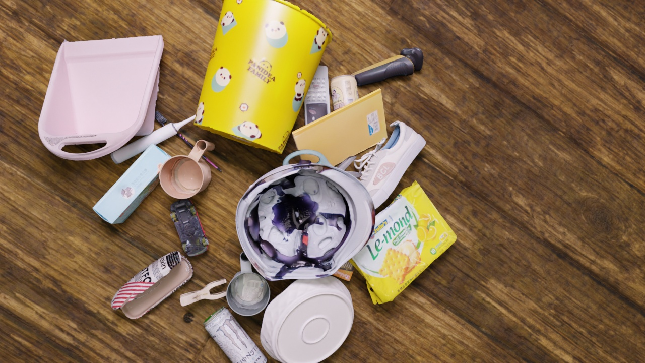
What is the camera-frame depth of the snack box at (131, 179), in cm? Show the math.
Edges: (165, 151), (103, 219)
Real size across the line of sight ≈ 18.6 cm
Apparent size = √((165 − 103)² + (219 − 151)²) = 92 px
Focal length ≈ 460 px
Depth = focal length × real size ÷ apparent size = 460 × 18.6 ÷ 92 = 93.0 cm
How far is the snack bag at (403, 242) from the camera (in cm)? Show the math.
Edges: (363, 276), (436, 208)
Real size across the line of sight ≈ 21.6 cm
Apparent size = √((436 − 363)² + (276 − 208)²) = 100 px
Depth = focal length × real size ÷ apparent size = 460 × 21.6 ÷ 100 = 99.4 cm
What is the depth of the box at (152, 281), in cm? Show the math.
Edges: (114, 309), (184, 256)
Real size across the line of sight ≈ 17.9 cm
Apparent size = √((184 − 114)² + (309 − 256)²) = 88 px
Depth = focal length × real size ÷ apparent size = 460 × 17.9 ÷ 88 = 93.6 cm
